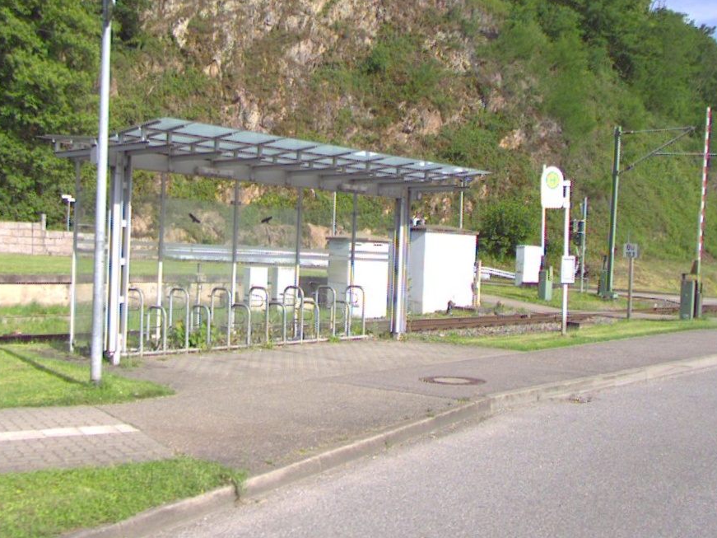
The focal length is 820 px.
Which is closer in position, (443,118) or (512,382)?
(512,382)

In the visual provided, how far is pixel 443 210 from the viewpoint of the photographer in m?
56.1

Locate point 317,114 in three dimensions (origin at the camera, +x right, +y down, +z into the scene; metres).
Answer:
(-2.93, -10.18, 56.26)

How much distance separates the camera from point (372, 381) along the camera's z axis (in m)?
9.69

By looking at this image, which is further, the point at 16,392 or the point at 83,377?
the point at 83,377

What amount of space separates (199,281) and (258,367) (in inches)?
454

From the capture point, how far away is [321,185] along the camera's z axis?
42.7ft

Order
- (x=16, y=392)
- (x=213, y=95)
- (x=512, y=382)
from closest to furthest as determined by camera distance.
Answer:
(x=16, y=392)
(x=512, y=382)
(x=213, y=95)

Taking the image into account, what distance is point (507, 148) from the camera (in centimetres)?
6034

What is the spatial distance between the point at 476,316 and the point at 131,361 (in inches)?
687

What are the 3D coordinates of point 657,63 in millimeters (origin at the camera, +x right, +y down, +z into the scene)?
(27115, -18280, 80599)

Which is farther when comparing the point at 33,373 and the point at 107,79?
the point at 33,373

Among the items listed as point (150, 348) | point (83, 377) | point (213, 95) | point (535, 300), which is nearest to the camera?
point (83, 377)

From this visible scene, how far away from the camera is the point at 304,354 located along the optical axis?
12.0 meters

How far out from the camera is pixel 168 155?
35.1 ft

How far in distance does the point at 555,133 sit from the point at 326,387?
5598 centimetres

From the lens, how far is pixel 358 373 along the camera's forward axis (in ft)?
33.9

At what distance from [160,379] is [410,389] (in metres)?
2.81

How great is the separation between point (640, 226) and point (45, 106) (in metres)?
40.6

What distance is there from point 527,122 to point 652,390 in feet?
178

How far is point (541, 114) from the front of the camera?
205 feet

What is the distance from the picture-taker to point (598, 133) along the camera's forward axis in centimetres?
6590

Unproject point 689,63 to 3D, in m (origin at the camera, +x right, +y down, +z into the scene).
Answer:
(30.47, -18.55, 82.15)
